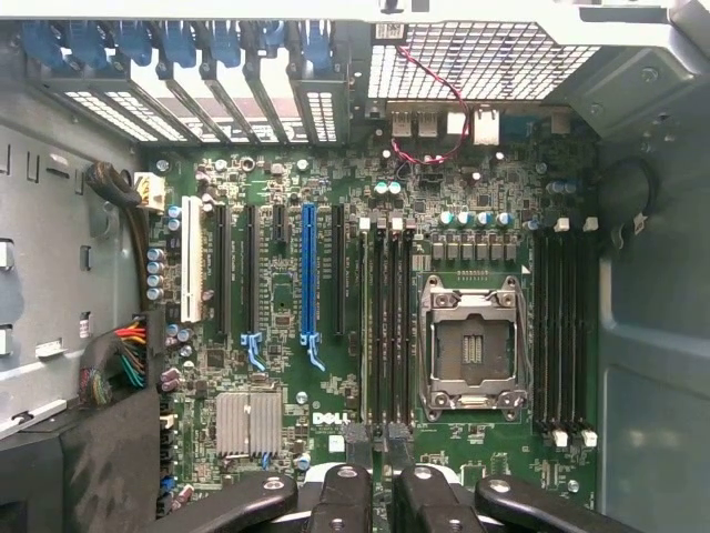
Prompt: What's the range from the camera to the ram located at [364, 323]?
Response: ~0.305 m

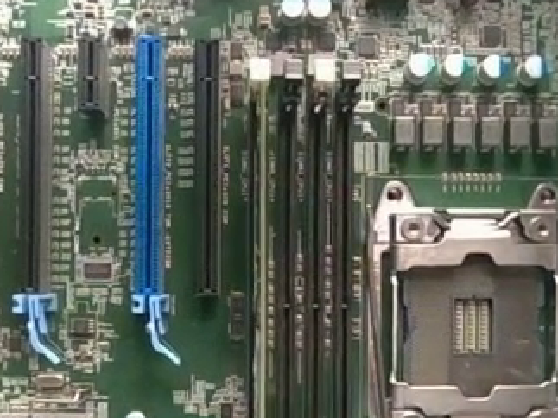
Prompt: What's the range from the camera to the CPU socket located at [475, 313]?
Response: ~0.247 m

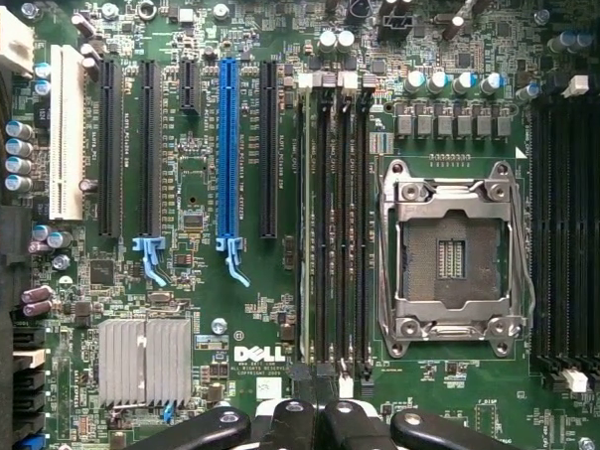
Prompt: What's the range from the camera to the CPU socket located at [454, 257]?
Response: ~0.206 m

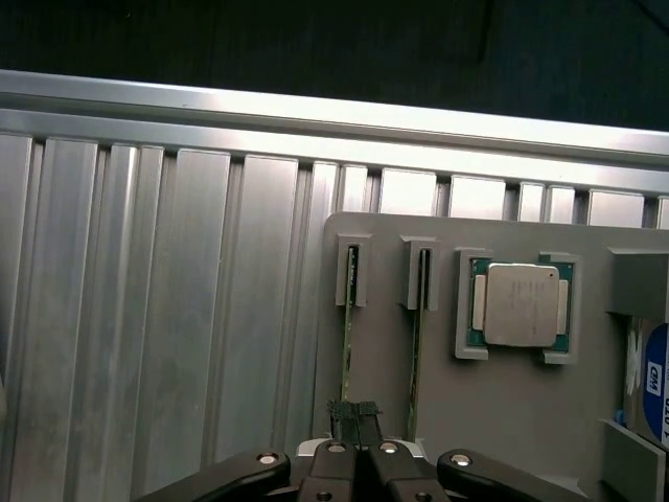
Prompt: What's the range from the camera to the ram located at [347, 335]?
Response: ~0.212 m

